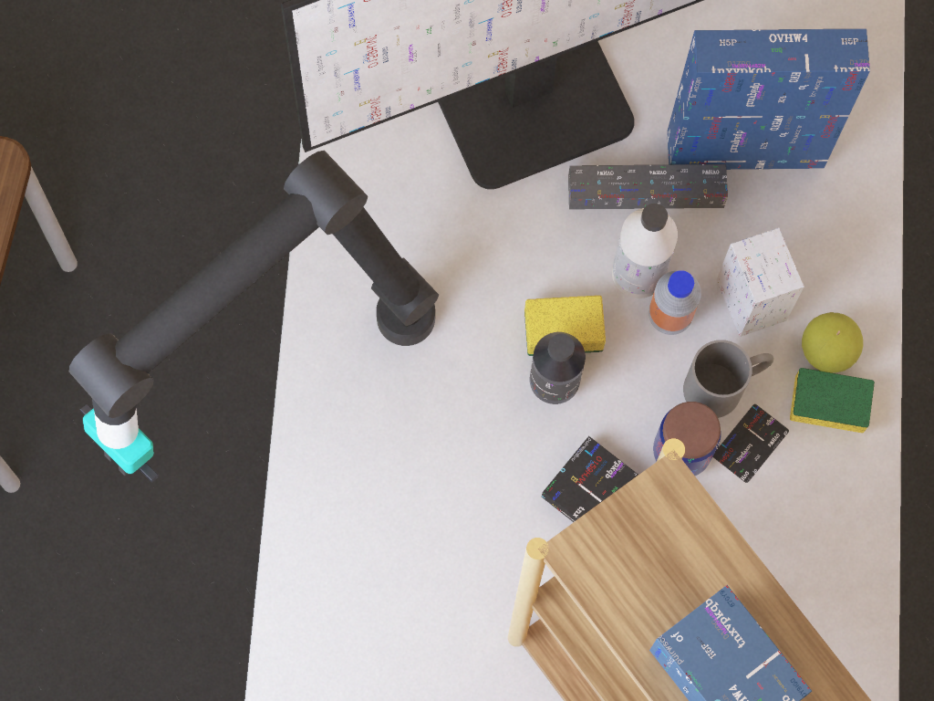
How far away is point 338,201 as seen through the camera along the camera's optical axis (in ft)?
6.444

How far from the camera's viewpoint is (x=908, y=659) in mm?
3293

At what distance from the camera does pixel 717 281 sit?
258.7 centimetres

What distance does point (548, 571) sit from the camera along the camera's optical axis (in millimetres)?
2479

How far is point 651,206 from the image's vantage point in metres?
2.404

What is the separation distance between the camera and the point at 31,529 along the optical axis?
3.332 meters

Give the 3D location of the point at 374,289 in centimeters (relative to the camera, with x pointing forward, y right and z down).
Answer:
(246.4, -10.9, -7.1)

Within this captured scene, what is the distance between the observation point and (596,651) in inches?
86.09

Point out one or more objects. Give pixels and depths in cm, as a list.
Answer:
- bottle [644, 251]: 243.9 cm
- mug [721, 375]: 254.9 cm

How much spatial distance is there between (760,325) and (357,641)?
2.027 ft

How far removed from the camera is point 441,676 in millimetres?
2440

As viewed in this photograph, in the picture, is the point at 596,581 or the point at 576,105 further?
the point at 576,105

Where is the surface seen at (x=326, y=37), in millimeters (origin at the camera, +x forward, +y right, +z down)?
(2221, -148, -331)

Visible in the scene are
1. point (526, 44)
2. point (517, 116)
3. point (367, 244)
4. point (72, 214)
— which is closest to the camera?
point (367, 244)

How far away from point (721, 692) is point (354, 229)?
0.580 meters

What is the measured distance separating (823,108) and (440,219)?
0.491m

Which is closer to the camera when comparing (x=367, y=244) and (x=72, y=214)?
(x=367, y=244)

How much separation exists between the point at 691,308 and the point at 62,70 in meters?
1.500
